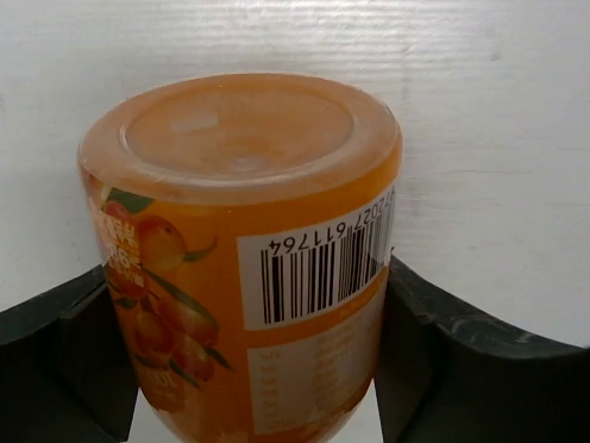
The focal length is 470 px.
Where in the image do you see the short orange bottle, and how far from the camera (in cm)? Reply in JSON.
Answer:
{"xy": [244, 245], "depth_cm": 7.8}

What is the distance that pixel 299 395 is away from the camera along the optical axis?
0.099 metres

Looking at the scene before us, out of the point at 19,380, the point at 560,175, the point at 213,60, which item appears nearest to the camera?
the point at 19,380

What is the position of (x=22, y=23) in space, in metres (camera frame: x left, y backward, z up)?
(0.091, -0.147, 0.066)

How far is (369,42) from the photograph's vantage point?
155mm

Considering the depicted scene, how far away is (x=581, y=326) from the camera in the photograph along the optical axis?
0.648 ft

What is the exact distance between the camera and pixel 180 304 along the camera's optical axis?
85mm

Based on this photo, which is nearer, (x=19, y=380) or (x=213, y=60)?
(x=19, y=380)

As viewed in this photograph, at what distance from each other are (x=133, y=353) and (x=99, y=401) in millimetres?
12

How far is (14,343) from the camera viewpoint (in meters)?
0.069

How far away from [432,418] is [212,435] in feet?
0.157

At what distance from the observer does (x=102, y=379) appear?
101 mm

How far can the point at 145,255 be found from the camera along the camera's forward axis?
8.2 cm

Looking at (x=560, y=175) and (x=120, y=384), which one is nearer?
(x=120, y=384)

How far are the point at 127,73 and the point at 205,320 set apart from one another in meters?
0.105

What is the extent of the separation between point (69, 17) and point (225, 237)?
11.8 cm

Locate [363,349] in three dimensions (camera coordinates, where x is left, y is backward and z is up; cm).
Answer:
(-1.5, -10.7, -2.9)

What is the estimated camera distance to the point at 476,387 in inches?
2.47
